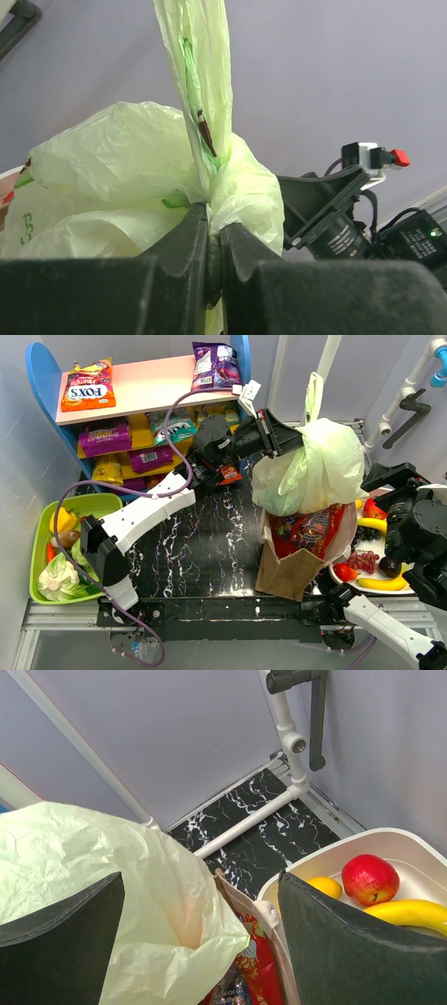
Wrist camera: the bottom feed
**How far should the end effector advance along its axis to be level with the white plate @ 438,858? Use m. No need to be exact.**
0.16

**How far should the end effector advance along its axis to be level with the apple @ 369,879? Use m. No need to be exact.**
0.16

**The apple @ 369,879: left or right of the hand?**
right

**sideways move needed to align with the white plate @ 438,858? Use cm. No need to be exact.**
right: 33

